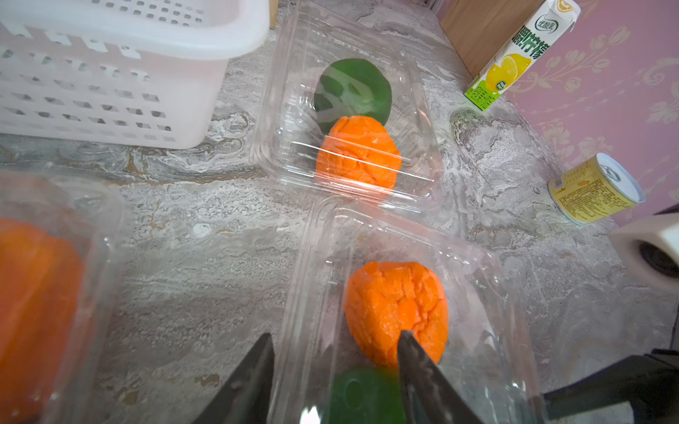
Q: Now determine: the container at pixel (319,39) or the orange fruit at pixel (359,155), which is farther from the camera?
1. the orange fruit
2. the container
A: 2. the container
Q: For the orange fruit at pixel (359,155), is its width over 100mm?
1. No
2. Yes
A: 1. No
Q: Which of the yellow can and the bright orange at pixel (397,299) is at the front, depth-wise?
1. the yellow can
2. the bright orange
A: 2. the bright orange
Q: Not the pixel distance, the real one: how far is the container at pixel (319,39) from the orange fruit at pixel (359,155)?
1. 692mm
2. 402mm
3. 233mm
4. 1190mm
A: 3. 233mm
